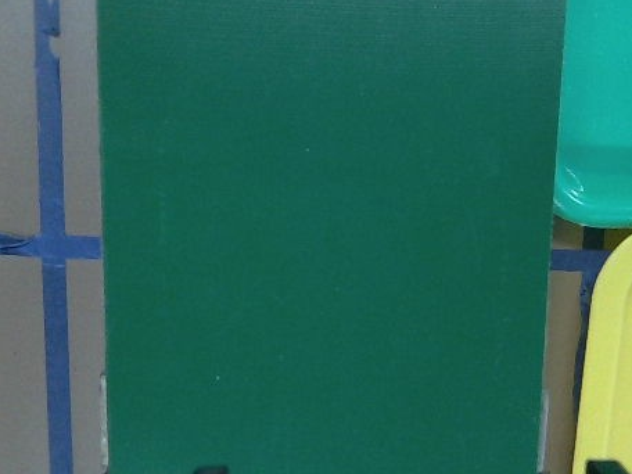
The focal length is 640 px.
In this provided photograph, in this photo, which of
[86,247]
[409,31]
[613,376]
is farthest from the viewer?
[86,247]

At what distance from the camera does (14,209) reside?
0.282 m

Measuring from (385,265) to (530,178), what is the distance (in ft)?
0.184

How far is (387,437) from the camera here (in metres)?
0.221

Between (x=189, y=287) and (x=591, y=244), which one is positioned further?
(x=591, y=244)

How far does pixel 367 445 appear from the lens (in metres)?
0.221

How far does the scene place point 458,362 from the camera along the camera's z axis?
0.218 meters

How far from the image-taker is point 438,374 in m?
0.218

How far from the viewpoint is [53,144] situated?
0.916 ft

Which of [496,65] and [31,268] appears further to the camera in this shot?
[31,268]

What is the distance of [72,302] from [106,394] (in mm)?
81

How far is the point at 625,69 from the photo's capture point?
275 millimetres

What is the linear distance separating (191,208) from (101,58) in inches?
2.09

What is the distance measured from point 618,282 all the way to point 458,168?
0.098 metres

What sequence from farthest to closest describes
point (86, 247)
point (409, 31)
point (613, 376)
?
point (86, 247), point (613, 376), point (409, 31)

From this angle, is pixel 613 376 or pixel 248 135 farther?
pixel 613 376

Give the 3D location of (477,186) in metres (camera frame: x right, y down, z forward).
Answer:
(0.054, -0.017, 0.211)

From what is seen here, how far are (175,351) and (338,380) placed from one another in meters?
0.055

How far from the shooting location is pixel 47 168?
0.280 metres

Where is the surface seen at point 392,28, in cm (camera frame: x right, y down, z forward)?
(2.5, -6.6, 20.6)

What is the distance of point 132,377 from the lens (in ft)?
0.710

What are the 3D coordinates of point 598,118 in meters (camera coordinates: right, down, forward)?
(0.124, -0.052, 0.277)

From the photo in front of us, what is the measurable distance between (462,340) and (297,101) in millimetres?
97
